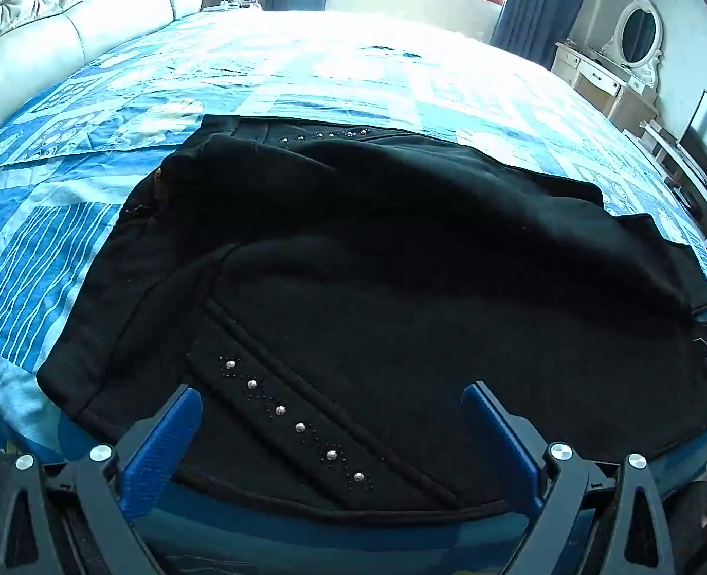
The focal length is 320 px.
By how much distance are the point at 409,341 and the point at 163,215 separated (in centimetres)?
17.5

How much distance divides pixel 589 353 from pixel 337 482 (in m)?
0.186

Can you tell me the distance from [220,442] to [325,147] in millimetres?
178

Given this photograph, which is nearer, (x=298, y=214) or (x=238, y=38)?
(x=298, y=214)

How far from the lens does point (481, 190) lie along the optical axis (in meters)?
0.194

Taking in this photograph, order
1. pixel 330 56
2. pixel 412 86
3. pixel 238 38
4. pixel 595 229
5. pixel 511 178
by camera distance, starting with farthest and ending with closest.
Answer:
pixel 238 38 → pixel 330 56 → pixel 412 86 → pixel 511 178 → pixel 595 229

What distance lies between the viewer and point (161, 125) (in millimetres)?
289

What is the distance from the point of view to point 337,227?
0.603 feet

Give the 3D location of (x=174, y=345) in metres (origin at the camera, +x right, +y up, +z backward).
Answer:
(-0.087, -0.028, -0.135)

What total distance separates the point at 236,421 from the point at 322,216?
12.4cm

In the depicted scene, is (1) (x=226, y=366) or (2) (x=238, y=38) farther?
(2) (x=238, y=38)

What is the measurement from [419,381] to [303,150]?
154 millimetres

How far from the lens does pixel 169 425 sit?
7.8cm

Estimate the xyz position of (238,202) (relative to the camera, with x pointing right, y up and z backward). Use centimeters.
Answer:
(-7.2, 5.4, -18.6)

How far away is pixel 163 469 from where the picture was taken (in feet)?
0.227

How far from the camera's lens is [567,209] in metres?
0.246

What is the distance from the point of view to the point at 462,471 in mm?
120

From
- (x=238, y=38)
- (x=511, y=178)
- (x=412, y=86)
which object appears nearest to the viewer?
(x=511, y=178)

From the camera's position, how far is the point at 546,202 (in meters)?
0.253

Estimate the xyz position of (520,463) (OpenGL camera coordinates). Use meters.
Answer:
(0.045, -0.046, -0.066)

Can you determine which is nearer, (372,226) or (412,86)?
(372,226)

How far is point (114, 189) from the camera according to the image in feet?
0.705
